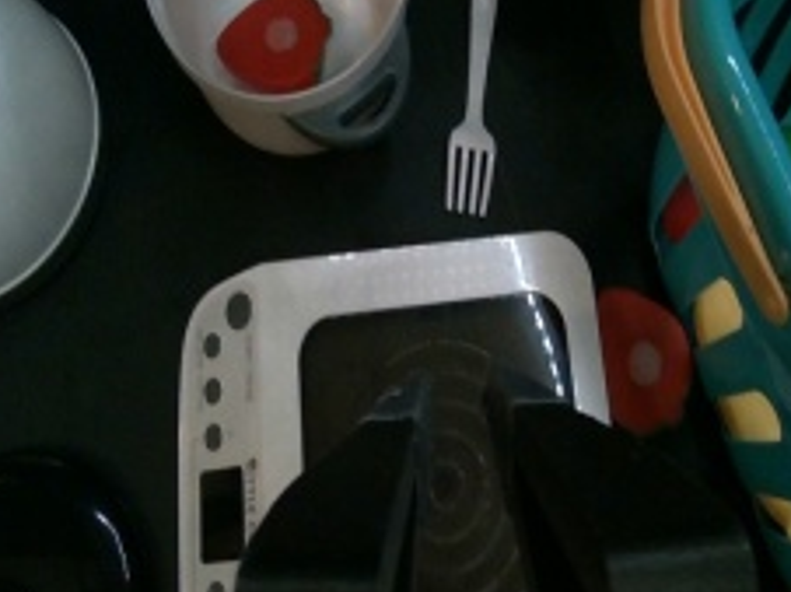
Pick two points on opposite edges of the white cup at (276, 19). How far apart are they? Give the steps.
True span ~ 10.5 cm
Edges: (155, 19), (404, 19)
Span in the image = 404 - 155 = 249 px
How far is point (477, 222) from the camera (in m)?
0.274
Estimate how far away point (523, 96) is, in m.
0.290
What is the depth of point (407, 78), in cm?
27.6
